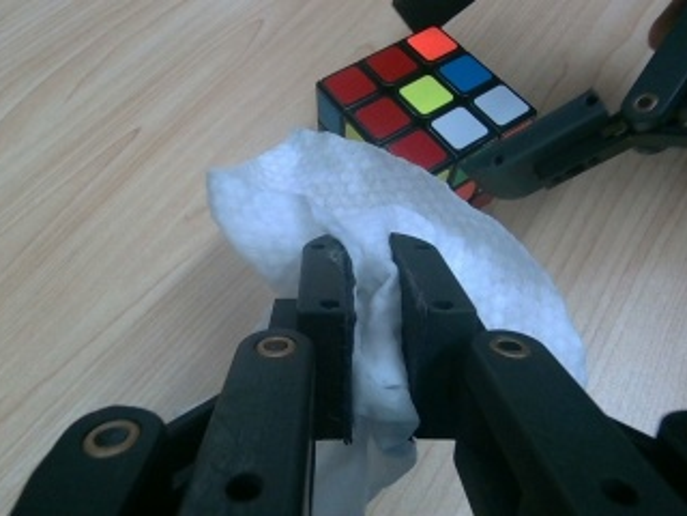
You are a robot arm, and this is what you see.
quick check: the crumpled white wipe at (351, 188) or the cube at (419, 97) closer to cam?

the crumpled white wipe

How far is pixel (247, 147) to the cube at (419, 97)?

9.5 cm

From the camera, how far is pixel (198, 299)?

18.7 cm

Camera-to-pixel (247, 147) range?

22.3 cm

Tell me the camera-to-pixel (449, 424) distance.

8.2 cm

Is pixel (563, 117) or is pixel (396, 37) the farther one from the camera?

pixel (396, 37)

